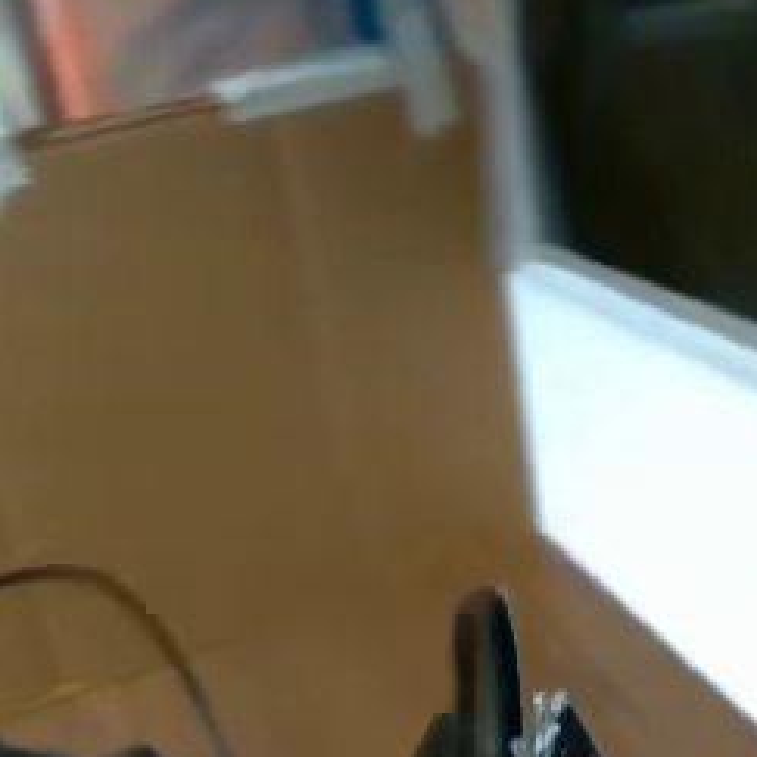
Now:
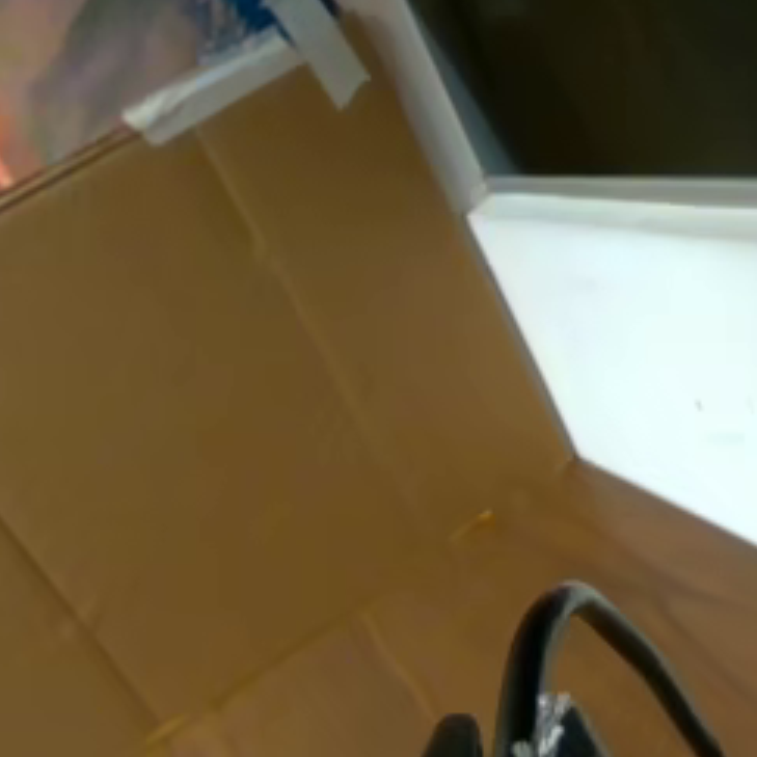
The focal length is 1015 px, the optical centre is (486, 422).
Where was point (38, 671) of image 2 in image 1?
out of view
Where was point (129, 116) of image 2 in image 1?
[217, 86]
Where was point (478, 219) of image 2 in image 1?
[519, 281]
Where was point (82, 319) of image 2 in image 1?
[112, 268]
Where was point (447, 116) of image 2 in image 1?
[518, 176]
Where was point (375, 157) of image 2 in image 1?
[440, 194]
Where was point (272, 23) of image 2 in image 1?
[381, 39]
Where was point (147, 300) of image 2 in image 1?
[182, 268]
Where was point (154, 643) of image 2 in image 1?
[82, 601]
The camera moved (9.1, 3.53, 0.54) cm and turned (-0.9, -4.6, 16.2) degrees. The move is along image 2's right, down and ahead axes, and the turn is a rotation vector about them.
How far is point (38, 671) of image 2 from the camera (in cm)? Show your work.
Match in image 1: out of view, so can't triangulate
Depth ≈ 112.1 cm
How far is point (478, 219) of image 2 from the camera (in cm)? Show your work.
Match in image 1: (519, 281)
Lens distortion: small
Corrected for the turn = (519, 281) rotated by (0.9, 4.6, -16.2) degrees = (557, 249)
Parallax in x = 557 - 478 = 79 px
Pixels from centre = 557 - 486 = 71 px
Depth = (focal length × move right - pixels from centre × move ahead) / parallax = (1015 × 9.1 - 71 × 0.54) / 79 = (9236.5 - 38.34) / 79 = 9198.16 / 79 = 116.4 cm
